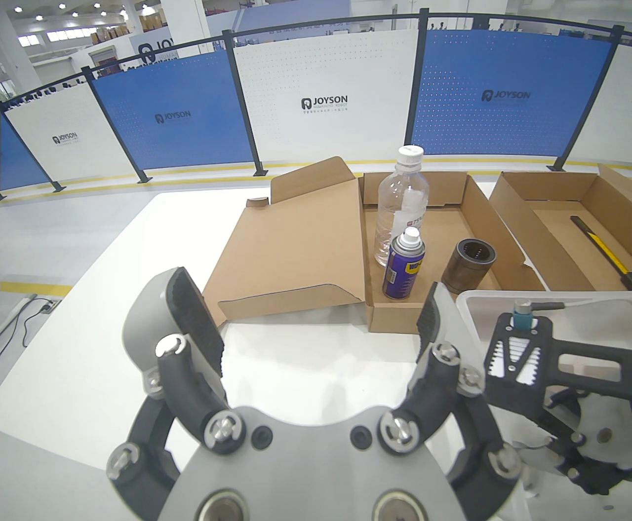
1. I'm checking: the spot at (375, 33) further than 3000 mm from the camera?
no
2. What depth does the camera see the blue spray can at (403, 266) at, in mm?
302 mm
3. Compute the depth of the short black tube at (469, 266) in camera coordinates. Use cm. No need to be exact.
31 cm
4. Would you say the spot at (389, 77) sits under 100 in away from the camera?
yes
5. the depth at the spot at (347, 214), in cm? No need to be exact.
41 cm
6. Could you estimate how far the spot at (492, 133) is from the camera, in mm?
2010 mm
